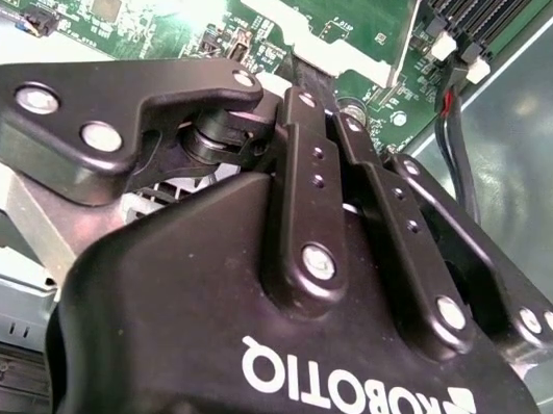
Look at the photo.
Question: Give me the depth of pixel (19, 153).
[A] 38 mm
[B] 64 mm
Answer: [B] 64 mm

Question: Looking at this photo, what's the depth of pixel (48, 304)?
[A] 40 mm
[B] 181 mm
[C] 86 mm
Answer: [B] 181 mm

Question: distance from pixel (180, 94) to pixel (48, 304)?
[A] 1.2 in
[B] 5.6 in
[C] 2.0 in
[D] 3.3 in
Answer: [B] 5.6 in

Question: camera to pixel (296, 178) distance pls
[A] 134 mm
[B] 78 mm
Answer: [B] 78 mm

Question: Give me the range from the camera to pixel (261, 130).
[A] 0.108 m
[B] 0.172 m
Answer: [A] 0.108 m

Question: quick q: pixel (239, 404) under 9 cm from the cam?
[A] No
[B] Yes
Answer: [B] Yes

